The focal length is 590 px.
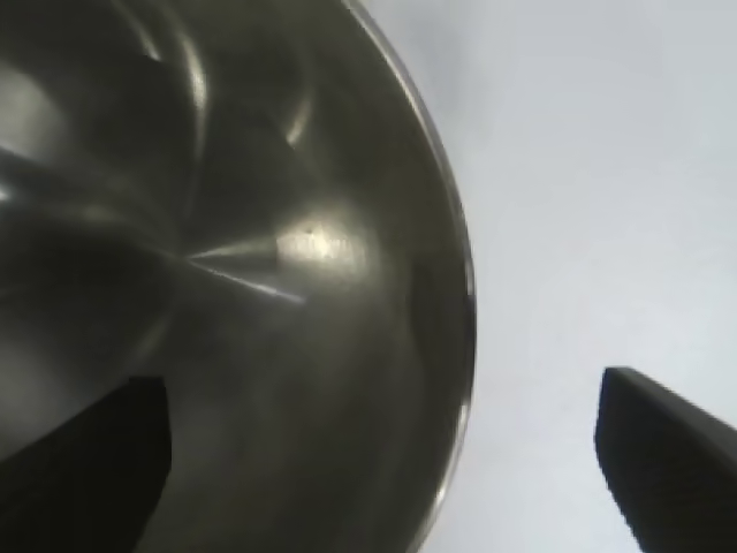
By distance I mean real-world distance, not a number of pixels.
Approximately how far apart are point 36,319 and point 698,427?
21.9cm

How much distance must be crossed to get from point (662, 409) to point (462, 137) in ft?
0.449

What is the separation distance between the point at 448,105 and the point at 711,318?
0.122 meters

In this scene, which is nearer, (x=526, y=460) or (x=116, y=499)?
(x=116, y=499)

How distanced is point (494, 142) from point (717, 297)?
9.7 centimetres

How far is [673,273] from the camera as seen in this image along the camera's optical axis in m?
0.214

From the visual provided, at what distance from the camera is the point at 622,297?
0.216 meters

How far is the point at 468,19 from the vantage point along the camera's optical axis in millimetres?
213

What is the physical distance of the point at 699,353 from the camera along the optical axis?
0.707 feet

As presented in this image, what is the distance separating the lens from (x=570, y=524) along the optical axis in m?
0.223

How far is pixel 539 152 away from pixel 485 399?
9.3 cm

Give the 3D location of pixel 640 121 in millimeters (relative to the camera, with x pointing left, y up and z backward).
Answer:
(-95, 51, -211)

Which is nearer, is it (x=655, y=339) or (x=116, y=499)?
(x=116, y=499)

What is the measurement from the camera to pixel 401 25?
0.702ft

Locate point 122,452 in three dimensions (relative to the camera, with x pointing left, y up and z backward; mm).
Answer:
(42, -32, -101)

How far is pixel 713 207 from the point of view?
0.212 metres

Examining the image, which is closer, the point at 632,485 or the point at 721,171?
the point at 632,485

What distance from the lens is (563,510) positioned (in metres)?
0.223

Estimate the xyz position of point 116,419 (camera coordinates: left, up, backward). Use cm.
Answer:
(4.3, -2.6, -10.0)

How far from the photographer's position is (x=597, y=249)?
0.215m

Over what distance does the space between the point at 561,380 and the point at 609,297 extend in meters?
0.035
